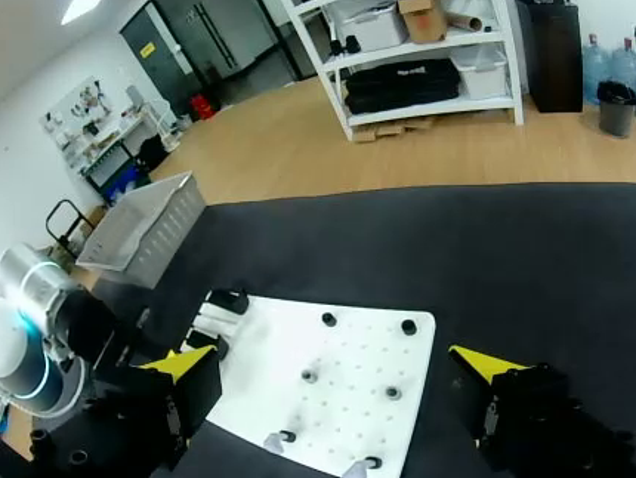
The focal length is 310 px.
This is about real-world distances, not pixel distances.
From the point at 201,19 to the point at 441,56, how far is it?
3.42 metres

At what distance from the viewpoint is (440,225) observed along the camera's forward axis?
1.085 feet

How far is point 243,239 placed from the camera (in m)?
0.48

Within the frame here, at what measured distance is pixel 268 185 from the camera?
2175mm

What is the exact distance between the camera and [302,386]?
0.877 feet

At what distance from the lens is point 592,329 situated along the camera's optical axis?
0.18 meters

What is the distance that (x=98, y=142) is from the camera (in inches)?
137.78

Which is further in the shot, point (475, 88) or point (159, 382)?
point (475, 88)

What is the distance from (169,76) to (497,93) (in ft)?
15.32

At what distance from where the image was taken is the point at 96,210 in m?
3.50

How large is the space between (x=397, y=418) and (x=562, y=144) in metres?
1.75

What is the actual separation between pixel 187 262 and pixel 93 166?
13.742 ft

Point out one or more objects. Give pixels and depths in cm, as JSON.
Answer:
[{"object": "board", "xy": [336, 403], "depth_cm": 24.3}]

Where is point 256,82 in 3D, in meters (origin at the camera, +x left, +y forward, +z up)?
(0.911, 4.031, 2.235)

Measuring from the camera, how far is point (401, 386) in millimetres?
230

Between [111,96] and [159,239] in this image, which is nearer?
[159,239]

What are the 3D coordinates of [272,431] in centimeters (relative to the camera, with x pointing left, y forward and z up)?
(4.5, 24.8, -17.6)

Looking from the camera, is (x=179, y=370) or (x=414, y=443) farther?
(x=414, y=443)
